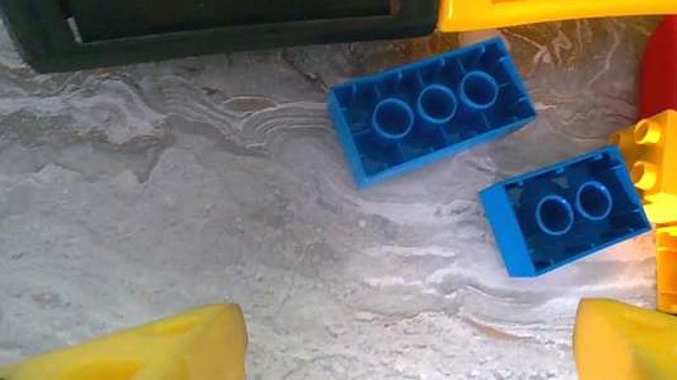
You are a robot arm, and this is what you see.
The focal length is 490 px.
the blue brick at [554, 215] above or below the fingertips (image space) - above
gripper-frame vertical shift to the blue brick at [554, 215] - down: 22mm
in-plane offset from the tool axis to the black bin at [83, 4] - left: 86mm, then up: 49mm
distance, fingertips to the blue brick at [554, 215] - 90mm
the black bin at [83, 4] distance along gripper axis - 63mm
